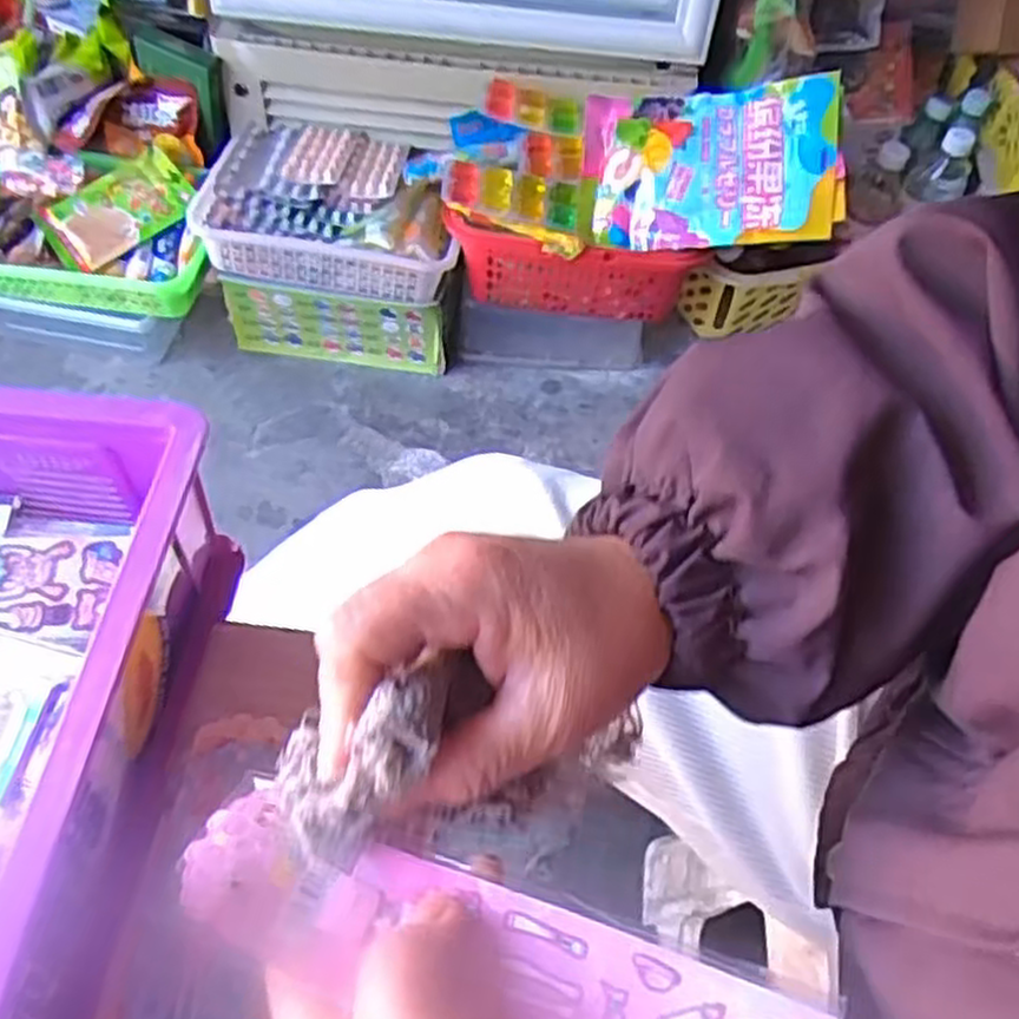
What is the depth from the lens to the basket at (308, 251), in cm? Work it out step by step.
Edges: (224, 149), (436, 300)
Actual span parallel to the image plane ≈ 28.2 cm
Span in pixels = √((436 − 224)² + (300 − 149)²) = 260 px
Focal length ≈ 910 px
Depth = focal length × actual span ÷ span in pixels = 910 × 28.2 ÷ 260 = 98.7 cm
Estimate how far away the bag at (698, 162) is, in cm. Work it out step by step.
Edges: (586, 171), (839, 152)
Actual span parallel to the image plane ≈ 24.7 cm
Span in pixels = √((839 − 586)² + (171 − 152)²) = 254 px
Depth = focal length × actual span ÷ span in pixels = 910 × 24.7 ÷ 254 = 88.5 cm
